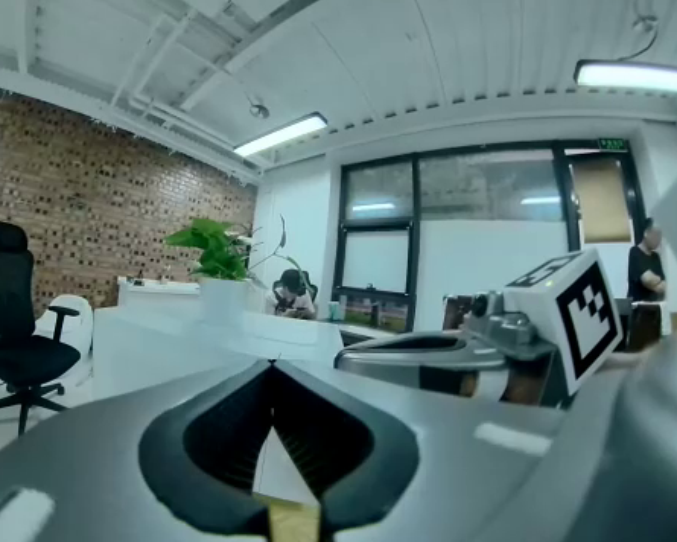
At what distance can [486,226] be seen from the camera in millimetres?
2349

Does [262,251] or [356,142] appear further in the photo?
[262,251]

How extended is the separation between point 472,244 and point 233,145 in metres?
3.021

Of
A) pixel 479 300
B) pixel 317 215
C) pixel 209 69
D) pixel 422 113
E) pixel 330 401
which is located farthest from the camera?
pixel 317 215

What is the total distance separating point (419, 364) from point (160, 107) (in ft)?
9.236

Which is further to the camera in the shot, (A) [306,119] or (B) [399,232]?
(B) [399,232]

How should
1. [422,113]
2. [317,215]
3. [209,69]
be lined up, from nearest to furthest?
[209,69], [422,113], [317,215]

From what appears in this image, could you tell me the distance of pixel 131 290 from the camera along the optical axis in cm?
162.2

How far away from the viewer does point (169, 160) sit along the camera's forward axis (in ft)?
6.826

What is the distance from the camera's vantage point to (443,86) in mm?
1802

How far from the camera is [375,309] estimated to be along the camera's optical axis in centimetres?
184.2

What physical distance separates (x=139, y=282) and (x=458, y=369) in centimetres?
257.3

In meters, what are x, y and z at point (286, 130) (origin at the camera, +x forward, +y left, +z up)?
(1.949, 0.447, 1.366)

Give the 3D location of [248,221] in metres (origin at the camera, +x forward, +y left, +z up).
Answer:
(3.303, 1.370, 0.770)

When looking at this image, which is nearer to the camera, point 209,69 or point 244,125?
point 209,69

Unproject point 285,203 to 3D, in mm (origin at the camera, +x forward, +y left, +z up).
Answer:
(3090, 729, 961)

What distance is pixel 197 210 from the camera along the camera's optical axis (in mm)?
2497

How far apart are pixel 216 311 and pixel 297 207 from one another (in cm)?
280.7

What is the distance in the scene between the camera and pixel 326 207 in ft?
9.206

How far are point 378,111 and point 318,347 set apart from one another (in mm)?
2731

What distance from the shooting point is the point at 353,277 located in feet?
9.656

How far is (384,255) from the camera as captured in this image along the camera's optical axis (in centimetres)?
280.0

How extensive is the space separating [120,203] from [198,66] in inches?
64.29
